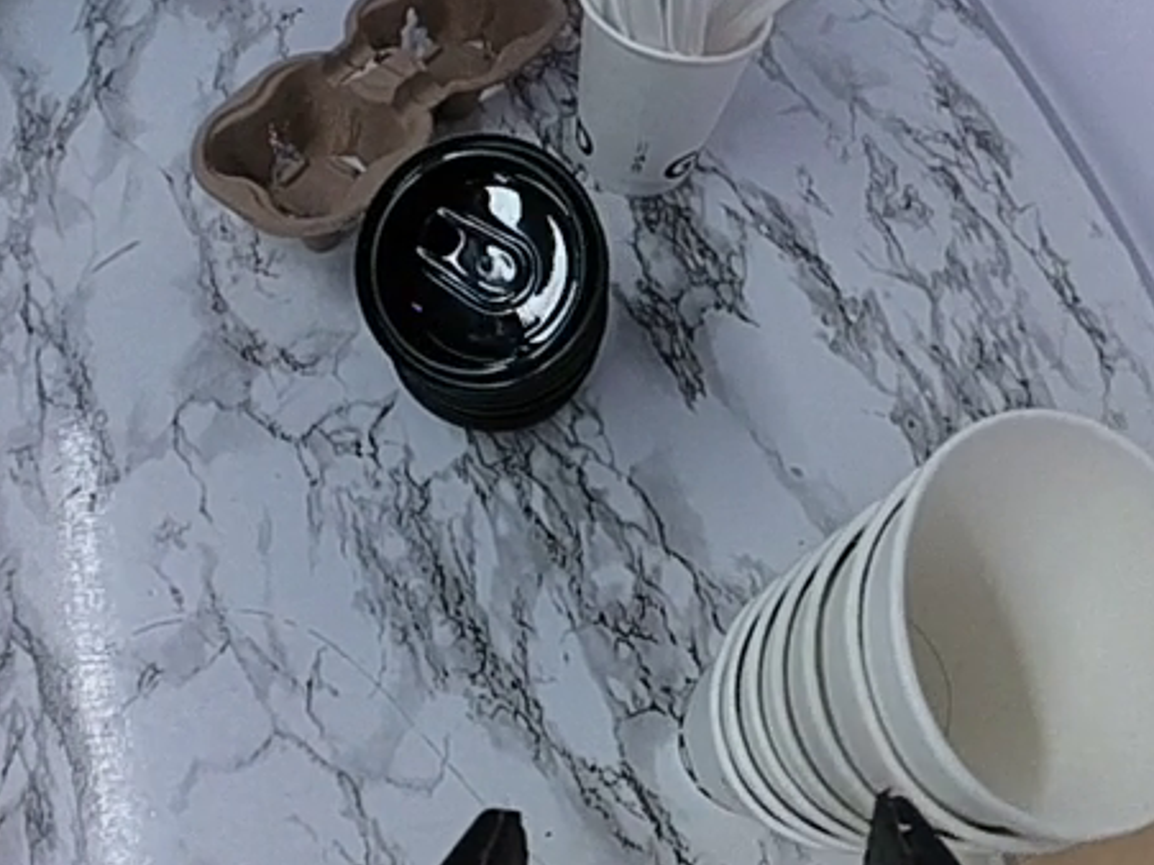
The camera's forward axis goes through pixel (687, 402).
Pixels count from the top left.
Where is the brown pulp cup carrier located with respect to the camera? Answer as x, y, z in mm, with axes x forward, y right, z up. (410, -201, 127)
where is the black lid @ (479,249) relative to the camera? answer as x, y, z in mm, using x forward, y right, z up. (307, -74, 55)
